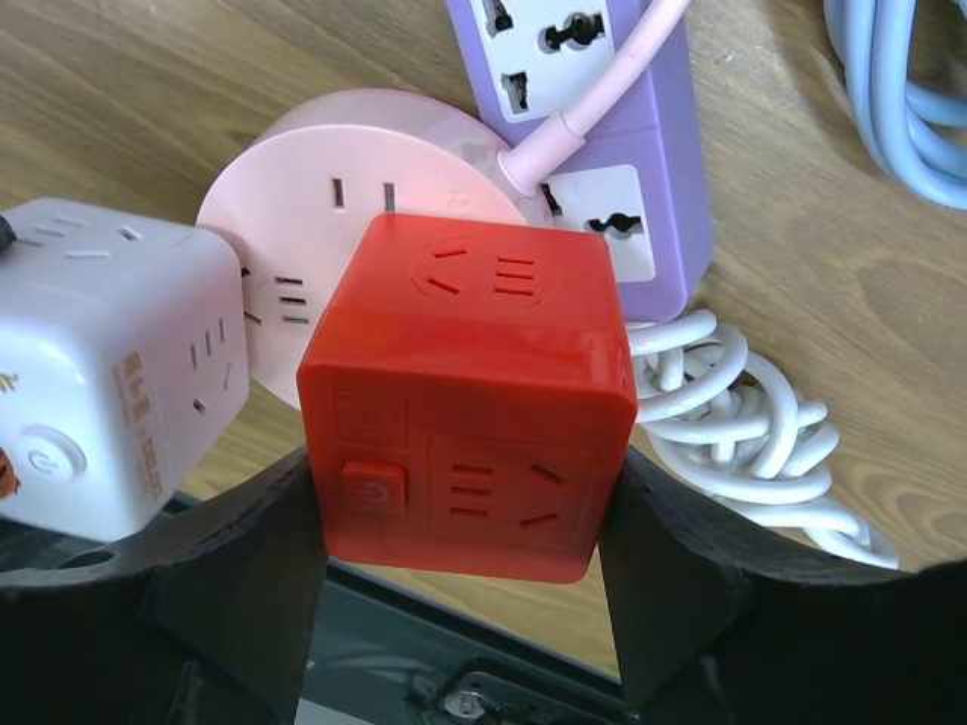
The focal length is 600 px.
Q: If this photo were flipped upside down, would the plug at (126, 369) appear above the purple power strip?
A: yes
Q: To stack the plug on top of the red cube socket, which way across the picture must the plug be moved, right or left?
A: right
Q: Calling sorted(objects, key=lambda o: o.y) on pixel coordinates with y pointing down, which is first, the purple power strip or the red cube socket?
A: the purple power strip
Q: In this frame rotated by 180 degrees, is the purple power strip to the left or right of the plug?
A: left
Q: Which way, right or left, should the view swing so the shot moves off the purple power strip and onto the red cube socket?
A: left
